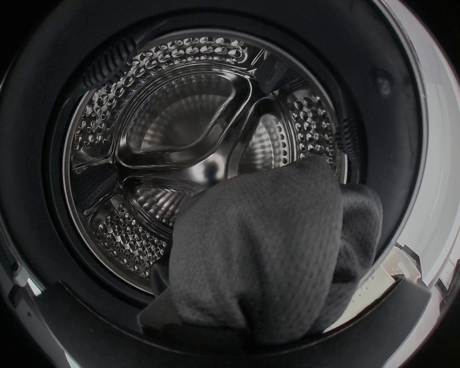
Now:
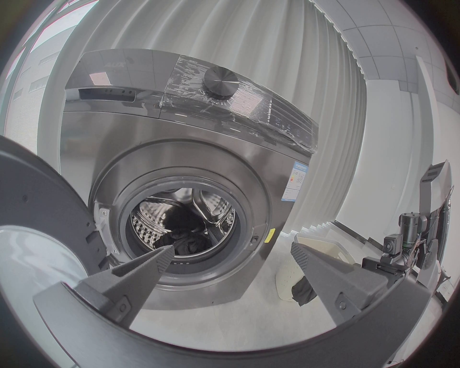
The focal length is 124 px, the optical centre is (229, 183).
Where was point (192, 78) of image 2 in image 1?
out of view
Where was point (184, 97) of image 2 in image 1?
out of view
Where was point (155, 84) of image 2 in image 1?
out of view
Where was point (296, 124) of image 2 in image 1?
out of view
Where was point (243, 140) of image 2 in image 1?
out of view
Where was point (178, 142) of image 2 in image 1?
out of view
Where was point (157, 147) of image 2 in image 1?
out of view
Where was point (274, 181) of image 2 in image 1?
out of view
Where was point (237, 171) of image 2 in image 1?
out of view
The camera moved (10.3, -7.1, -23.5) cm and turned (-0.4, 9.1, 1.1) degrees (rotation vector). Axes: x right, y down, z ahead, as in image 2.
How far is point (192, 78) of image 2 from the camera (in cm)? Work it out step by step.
In image 1: out of view, so can't triangulate
Estimated depth ≈ 15.5 cm
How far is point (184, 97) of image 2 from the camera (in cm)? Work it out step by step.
In image 1: out of view, so can't triangulate
Estimated depth ≈ 16.0 cm
